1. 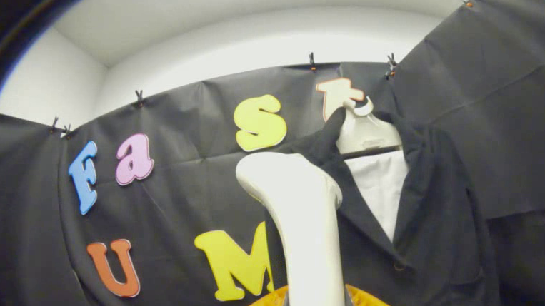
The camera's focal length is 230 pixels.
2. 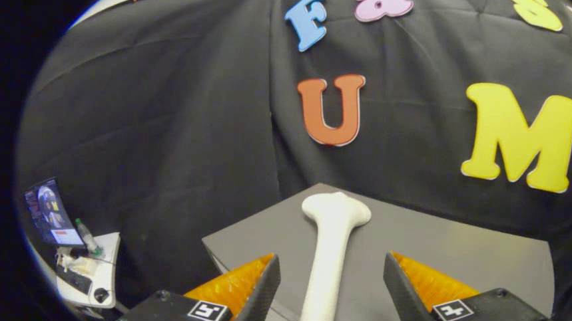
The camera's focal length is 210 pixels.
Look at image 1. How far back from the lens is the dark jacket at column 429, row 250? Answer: 277 millimeters
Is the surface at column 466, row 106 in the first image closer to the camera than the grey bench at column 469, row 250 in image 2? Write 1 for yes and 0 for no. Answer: 0
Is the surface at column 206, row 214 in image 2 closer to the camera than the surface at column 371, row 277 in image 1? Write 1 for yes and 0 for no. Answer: 0
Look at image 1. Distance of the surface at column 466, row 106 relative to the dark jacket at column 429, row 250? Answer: 524 millimeters
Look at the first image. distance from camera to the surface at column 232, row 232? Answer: 722 millimeters
